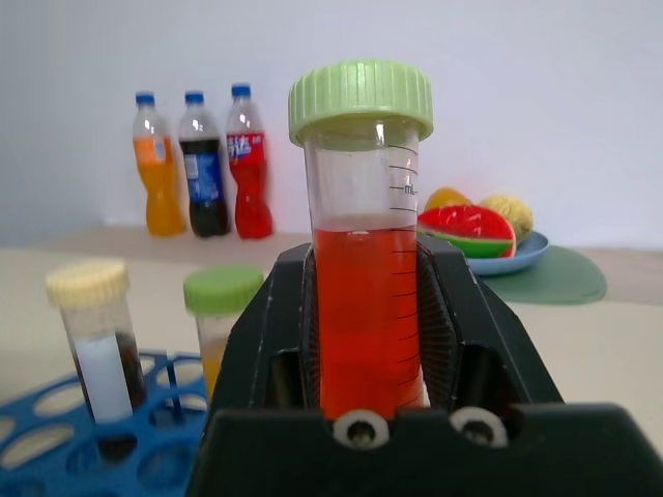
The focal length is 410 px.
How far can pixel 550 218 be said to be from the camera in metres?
0.587

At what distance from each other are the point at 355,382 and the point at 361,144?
0.170 feet

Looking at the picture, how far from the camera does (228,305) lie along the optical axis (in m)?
0.166

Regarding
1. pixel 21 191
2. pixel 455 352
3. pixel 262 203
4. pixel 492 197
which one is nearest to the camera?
pixel 455 352

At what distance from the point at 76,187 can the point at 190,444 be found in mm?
870

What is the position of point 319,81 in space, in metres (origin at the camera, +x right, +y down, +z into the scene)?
(-0.002, -0.033, 0.081)

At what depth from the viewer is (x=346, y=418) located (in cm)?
6.0

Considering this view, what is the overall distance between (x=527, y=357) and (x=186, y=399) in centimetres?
21.5

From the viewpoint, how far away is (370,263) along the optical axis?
8.7cm

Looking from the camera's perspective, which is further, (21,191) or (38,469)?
(21,191)

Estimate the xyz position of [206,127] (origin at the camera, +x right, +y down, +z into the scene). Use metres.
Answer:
(-0.206, -0.205, 0.696)

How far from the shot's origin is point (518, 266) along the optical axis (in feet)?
1.514

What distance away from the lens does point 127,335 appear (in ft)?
0.651

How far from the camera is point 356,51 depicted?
24.01 inches

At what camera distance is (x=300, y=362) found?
66 millimetres

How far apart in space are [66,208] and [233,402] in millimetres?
1017

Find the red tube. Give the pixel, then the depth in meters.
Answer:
[365, 312], 0.088 meters

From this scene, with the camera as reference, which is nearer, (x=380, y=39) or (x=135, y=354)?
(x=135, y=354)
